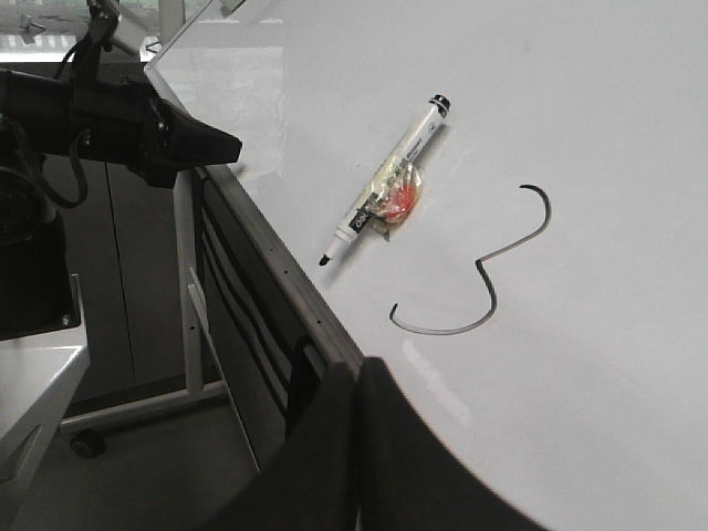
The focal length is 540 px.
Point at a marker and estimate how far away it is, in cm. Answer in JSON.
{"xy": [416, 137], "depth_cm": 35.4}
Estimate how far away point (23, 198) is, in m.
0.389
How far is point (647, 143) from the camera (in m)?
0.278
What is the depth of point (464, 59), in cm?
40.2
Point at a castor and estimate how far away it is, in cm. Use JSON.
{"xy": [87, 444], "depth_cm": 123.8}
